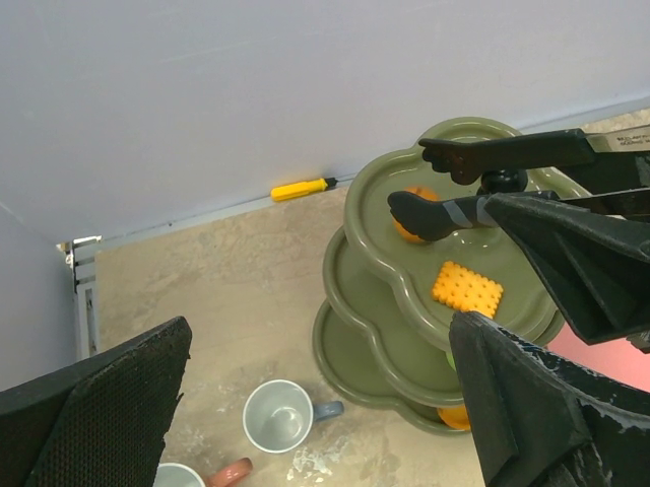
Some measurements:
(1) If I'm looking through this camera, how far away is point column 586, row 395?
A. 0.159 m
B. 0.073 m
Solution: B. 0.073 m
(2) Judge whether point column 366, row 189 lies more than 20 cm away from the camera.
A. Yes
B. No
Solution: A. Yes
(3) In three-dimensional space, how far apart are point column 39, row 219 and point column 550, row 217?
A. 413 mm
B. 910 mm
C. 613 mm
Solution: C. 613 mm
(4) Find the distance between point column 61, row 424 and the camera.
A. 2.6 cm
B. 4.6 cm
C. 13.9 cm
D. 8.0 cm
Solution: D. 8.0 cm
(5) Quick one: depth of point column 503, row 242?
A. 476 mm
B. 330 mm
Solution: B. 330 mm
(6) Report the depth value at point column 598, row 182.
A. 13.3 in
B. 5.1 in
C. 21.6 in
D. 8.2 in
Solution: D. 8.2 in
